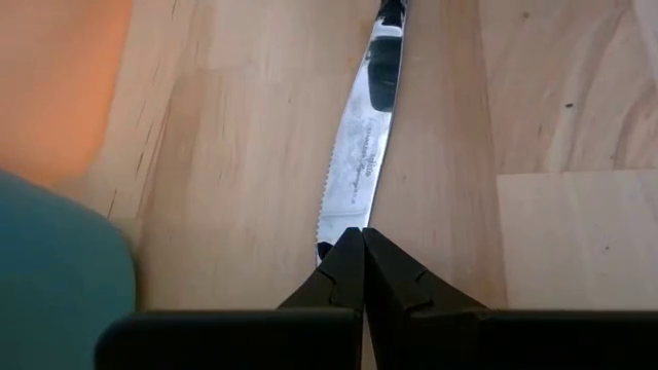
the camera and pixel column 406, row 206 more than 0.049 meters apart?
yes
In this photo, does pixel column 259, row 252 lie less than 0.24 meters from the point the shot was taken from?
yes
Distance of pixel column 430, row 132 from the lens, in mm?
around 120 millimeters
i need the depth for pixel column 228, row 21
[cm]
around 16.9 centimeters
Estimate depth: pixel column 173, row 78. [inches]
around 6.5 inches
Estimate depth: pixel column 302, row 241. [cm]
around 12.0 centimeters
